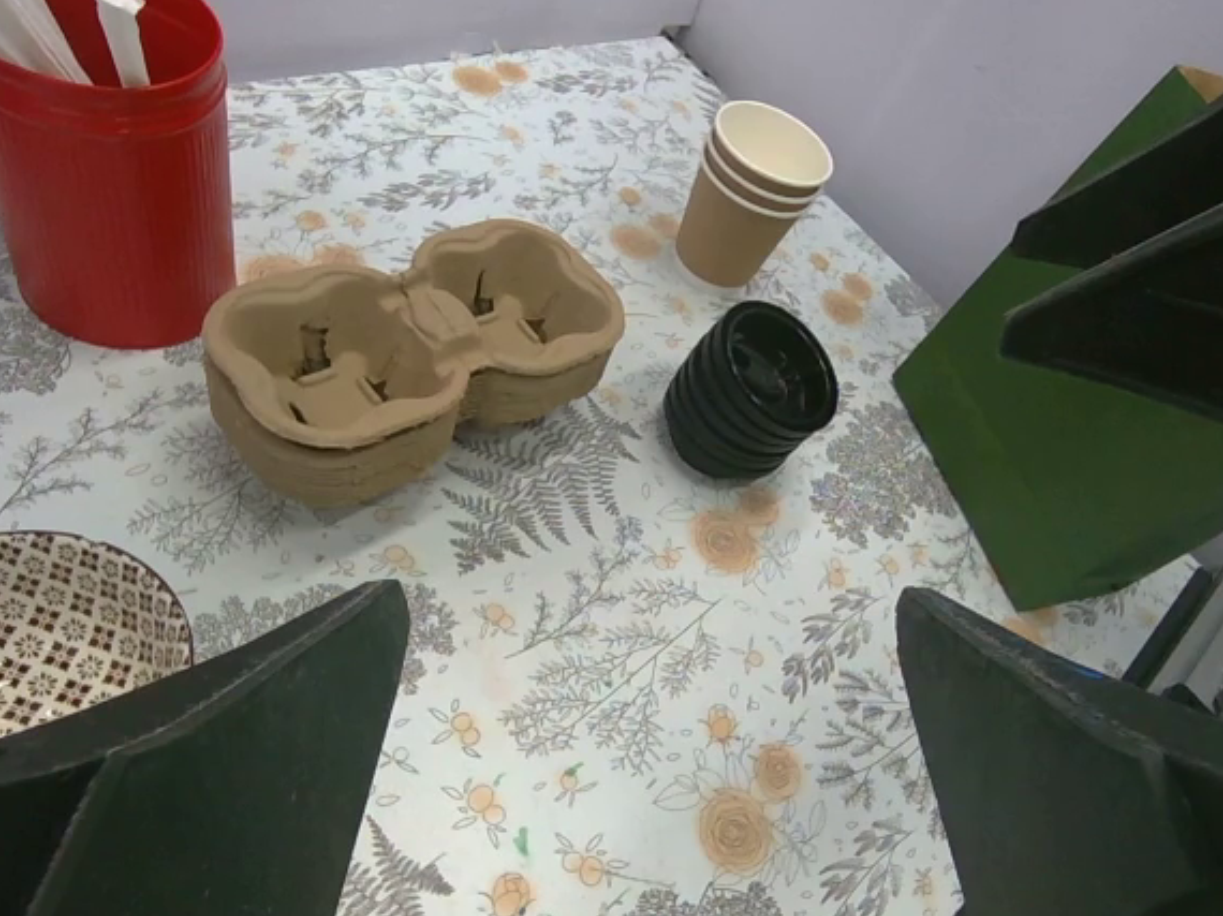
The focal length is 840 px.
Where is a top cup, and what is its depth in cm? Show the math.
Location: (767, 142)
Edges: (715, 121), (828, 177)
Apparent size = √((828 - 715)² + (177 - 121)²) = 126 px
Physical size ≈ 8.6 cm
Depth = focal length · physical size / apparent size = 840 · 8.6 / 126 = 57.3 cm
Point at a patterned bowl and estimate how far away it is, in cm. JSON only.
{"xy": [84, 623], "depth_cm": 34.4}
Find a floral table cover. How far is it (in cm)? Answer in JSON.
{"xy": [653, 796], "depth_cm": 41.5}
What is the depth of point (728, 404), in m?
0.487
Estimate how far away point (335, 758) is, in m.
0.118
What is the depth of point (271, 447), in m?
0.363
